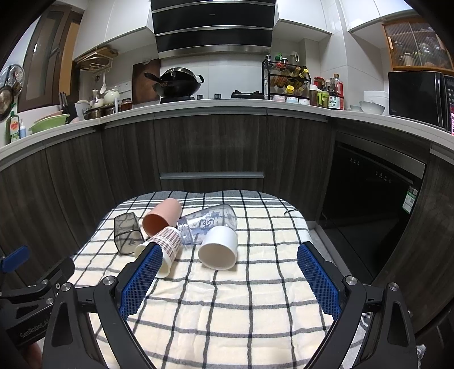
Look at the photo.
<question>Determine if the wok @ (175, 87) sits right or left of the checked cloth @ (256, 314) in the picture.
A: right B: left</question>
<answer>B</answer>
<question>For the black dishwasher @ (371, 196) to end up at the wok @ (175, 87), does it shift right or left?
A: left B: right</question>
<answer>A</answer>
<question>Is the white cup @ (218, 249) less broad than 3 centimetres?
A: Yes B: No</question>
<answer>B</answer>
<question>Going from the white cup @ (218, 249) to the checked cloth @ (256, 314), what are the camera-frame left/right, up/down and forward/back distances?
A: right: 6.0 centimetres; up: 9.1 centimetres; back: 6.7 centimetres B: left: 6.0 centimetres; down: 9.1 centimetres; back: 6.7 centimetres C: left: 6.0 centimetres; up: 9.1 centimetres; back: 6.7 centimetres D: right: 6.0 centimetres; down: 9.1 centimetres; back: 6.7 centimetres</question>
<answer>D</answer>
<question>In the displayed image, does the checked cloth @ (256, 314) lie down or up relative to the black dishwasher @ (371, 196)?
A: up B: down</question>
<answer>B</answer>
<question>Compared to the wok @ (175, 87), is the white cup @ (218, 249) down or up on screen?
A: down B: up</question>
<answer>A</answer>
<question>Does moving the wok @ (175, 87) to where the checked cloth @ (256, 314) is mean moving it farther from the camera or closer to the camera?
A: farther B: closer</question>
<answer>B</answer>
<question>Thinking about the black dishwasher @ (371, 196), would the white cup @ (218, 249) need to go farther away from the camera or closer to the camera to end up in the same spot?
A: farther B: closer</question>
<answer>A</answer>
